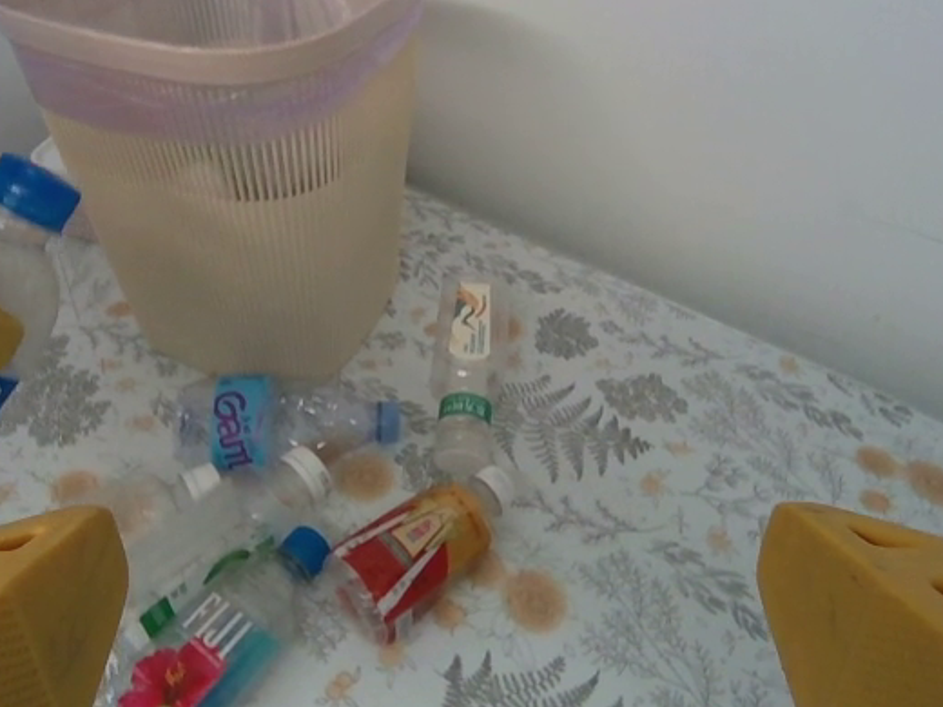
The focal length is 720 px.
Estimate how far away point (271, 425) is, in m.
0.51
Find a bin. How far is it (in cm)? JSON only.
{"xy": [249, 211], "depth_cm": 44.3}
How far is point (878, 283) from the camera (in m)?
0.62
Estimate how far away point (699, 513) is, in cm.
51.4
